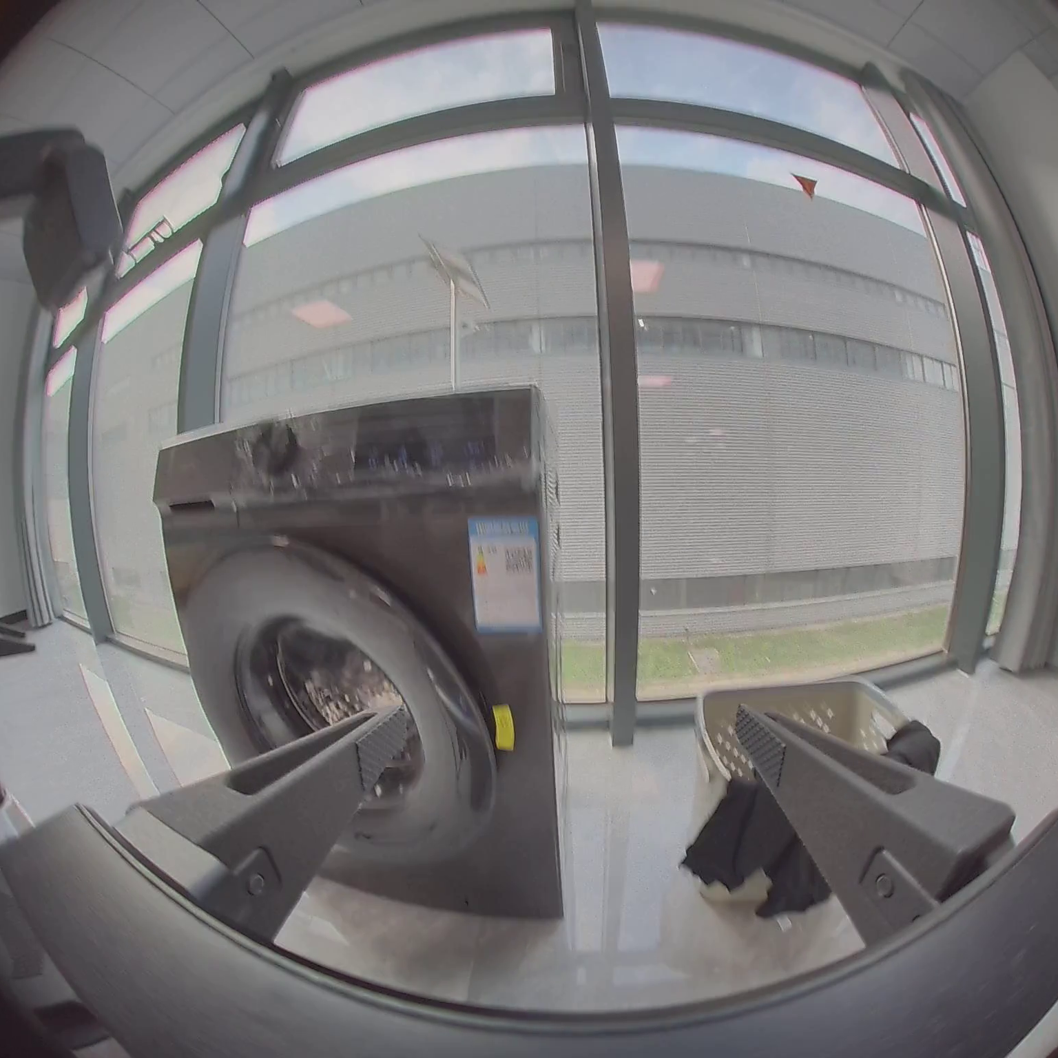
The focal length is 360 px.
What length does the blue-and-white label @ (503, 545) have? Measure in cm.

11.2 cm or so.

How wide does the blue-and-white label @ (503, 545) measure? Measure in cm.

6.6 cm wide.

